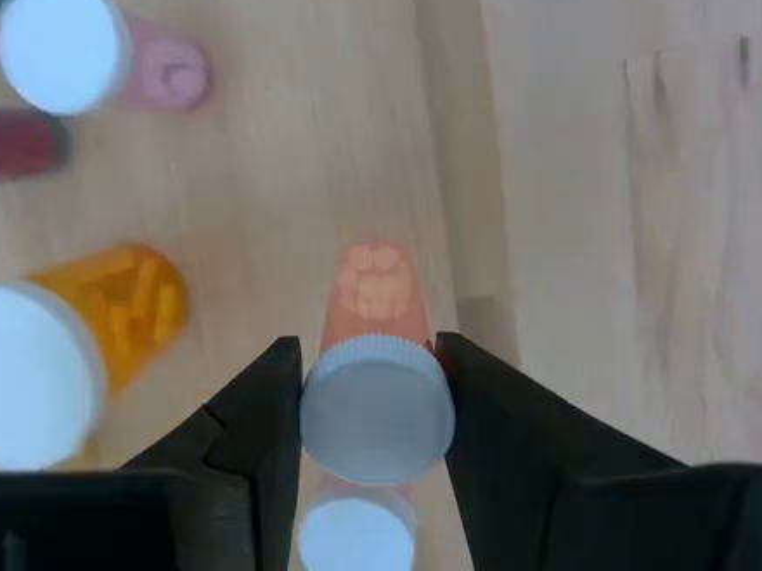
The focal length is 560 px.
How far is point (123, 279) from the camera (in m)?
0.161
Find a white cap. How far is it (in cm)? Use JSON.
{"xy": [7, 365], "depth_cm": 12.2}
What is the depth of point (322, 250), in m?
0.175
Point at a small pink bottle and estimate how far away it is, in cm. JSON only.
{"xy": [89, 57], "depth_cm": 11.0}
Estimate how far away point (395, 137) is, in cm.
16.4
